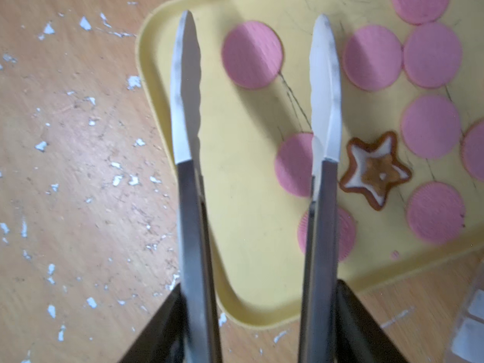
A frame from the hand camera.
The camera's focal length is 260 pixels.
gripper lateral delta to the brown star cookie at pixel 376,169 (inches):
right: 3
jaw tip to the yellow tray at pixel 240,230 distance (inches):
4
fingertips to the brown star cookie at pixel 376,169 along approach axis (inches):
3
